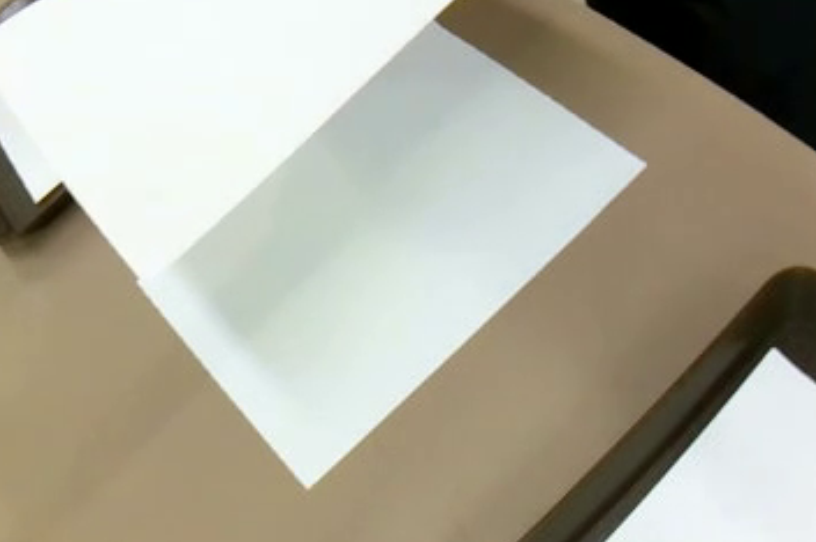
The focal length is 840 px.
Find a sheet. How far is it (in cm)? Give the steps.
Pixel: (448, 179)
Edge pixels: (222, 386), (543, 98)
Apparent size = sqrt((543 - 222)^2 + (386 - 98)^2) = 431 px
Physical size: about 29.1 cm
Depth = focal length * physical size / apparent size = 840 * 29.1 / 431 = 56.7 cm
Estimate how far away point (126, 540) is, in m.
0.511
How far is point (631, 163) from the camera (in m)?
0.514
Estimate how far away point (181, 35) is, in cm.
41.0
